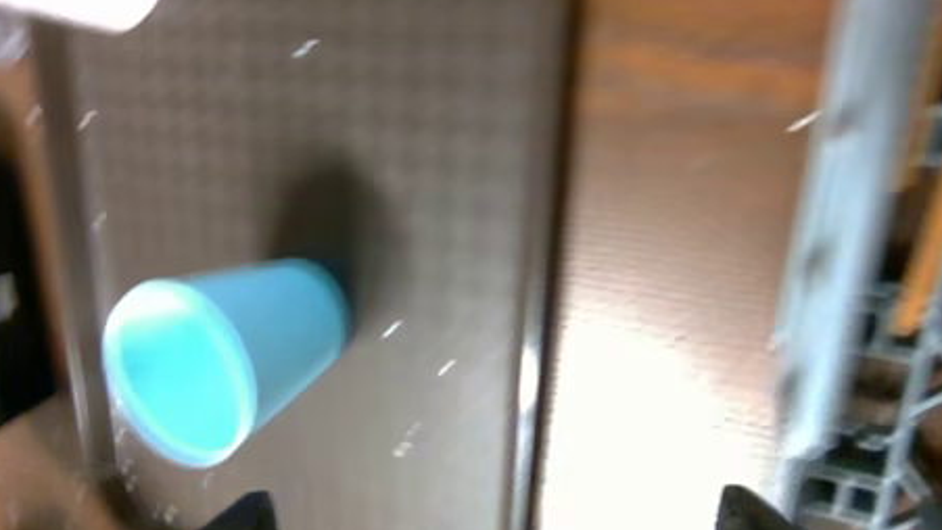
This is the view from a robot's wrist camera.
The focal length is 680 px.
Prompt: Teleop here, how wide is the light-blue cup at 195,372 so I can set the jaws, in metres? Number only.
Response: 0.070

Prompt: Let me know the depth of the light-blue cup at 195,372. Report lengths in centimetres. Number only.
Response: 31.8

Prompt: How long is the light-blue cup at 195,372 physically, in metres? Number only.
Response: 0.106

